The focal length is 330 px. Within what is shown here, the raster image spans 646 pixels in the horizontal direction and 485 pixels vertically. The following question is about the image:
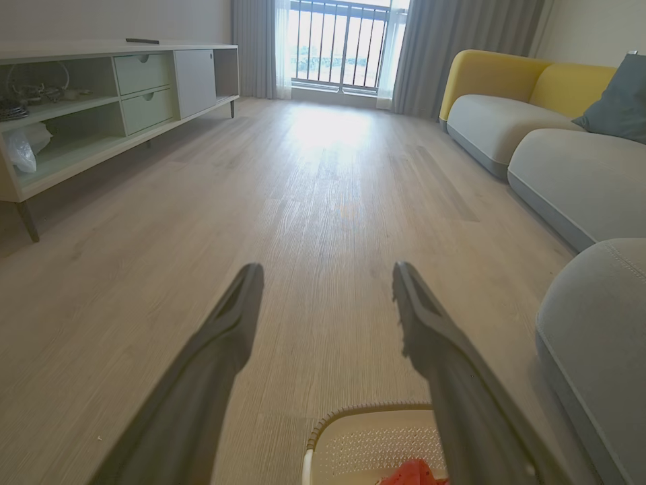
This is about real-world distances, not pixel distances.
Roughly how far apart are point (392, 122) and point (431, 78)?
2.642ft

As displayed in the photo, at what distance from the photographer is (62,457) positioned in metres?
0.523

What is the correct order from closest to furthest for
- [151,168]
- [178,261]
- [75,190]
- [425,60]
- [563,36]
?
[178,261] → [75,190] → [151,168] → [563,36] → [425,60]

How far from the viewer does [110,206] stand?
1212 millimetres

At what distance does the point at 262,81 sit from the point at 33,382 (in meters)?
3.214

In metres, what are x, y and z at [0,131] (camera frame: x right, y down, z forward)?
(-0.815, -0.279, 0.817)

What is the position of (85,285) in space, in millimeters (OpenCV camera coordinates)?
(-608, 110, 859)

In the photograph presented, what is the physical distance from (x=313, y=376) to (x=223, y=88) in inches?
85.57

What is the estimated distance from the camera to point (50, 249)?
0.975 meters

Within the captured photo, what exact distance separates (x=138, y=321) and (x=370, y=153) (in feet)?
5.200

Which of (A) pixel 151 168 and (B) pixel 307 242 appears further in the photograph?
(A) pixel 151 168

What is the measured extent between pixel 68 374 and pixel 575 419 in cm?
94.9

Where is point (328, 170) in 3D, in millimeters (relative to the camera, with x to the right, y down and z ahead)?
(24, -370, 1681)

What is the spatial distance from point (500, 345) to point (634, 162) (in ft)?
2.742

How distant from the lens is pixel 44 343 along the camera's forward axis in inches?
27.61

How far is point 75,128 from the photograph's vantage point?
4.213 ft

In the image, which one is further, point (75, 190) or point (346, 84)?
point (346, 84)

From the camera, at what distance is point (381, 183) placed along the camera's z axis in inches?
62.59

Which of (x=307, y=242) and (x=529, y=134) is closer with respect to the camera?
(x=307, y=242)

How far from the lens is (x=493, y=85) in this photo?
2417 mm

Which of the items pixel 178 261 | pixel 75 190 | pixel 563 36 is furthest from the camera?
pixel 563 36

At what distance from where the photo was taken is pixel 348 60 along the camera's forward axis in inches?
129.20

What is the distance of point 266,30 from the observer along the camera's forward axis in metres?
3.014
